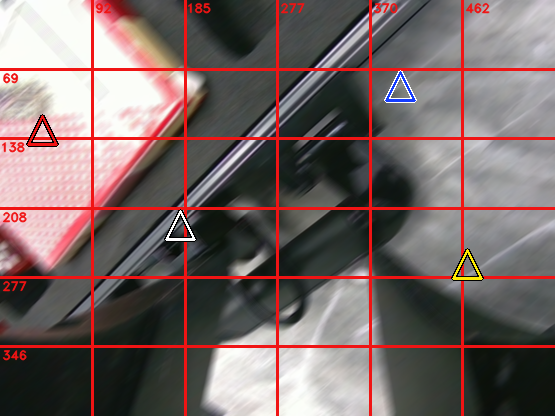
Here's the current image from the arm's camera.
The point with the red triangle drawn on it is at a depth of 0.12 m.
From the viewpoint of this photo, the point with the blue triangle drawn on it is 0.13 m away.
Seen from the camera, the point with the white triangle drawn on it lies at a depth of 0.13 m.
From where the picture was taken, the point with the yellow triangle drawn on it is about 0.15 m away.
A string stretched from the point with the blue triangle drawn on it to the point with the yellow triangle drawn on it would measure 0.08 m.
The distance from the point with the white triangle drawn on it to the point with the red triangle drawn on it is 0.05 m.
